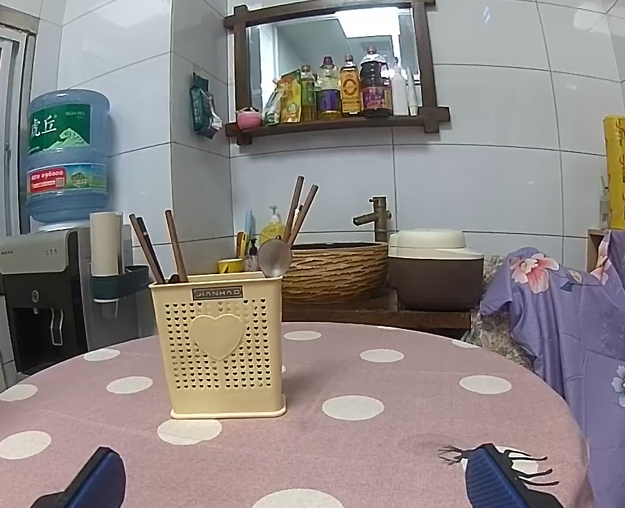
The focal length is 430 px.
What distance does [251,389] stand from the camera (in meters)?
0.443

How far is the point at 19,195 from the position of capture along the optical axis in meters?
1.143

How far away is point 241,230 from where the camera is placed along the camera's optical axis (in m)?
1.563

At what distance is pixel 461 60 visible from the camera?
1332 millimetres

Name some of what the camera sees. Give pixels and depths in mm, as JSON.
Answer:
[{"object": "cream perforated utensil holder", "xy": [224, 352], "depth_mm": 436}, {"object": "round table", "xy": [364, 463], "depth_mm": 340}, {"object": "sink counter", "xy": [422, 320], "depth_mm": 965}, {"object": "metal spoon", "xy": [276, 258], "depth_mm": 445}]

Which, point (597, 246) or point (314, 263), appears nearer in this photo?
point (314, 263)

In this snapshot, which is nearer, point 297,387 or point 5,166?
point 297,387

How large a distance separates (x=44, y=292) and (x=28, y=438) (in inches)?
28.98

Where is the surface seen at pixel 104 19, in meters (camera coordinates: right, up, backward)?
(-0.696, 0.854, -1.200)

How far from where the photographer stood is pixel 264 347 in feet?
1.444

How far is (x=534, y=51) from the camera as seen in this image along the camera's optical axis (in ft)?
4.133

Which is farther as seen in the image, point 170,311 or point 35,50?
point 35,50

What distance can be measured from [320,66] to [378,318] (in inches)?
36.16

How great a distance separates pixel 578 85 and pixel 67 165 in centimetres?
166.0

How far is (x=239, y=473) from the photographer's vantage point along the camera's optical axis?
32.7 centimetres

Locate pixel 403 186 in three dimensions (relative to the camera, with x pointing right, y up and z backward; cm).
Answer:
(30.7, 23.5, -142.1)

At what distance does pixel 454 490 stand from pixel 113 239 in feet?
3.220

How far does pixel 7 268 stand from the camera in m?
0.998
